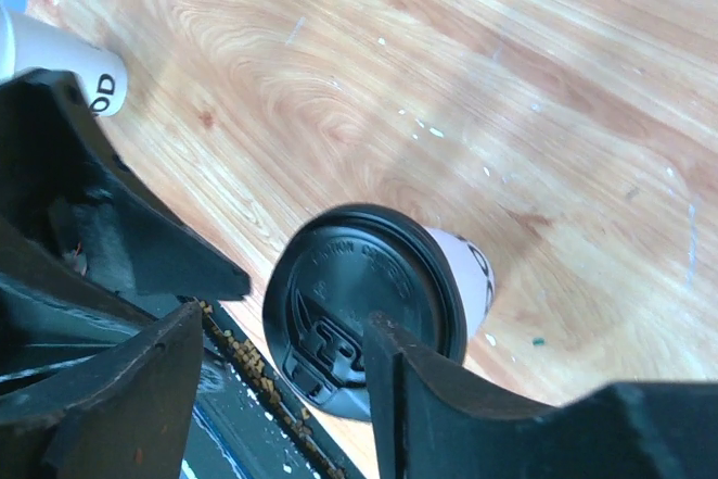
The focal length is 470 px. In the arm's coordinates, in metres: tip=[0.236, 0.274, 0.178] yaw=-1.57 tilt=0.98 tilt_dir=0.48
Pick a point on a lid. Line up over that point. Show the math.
Lid: pixel (363, 265)
Spot straight below the gripper: (347, 298)
Gap right in the picture ≈ 0.008 m
Gap up in the picture ≈ 0.013 m
Picture right, in the arm's axes = (cos(yaw), sin(yaw)) = (cos(-1.57), sin(-1.57)) = (0.001, -1.000)
Picture up, in the arm's axes = (-sin(yaw), cos(yaw)) = (1.000, 0.001)
Move = gap right × picture right + gap up × picture up = 0.008 × (0.001, -1.000) + 0.013 × (1.000, 0.001) = (0.013, -0.008) m
Target = tip + move = (0.236, 0.274) + (0.013, -0.008) = (0.249, 0.266) m
Length of the move = √(0.013² + (-0.008)²) = 0.015 m
Already lined up (within 0.02 m)? 0.015 < 0.02, so yes
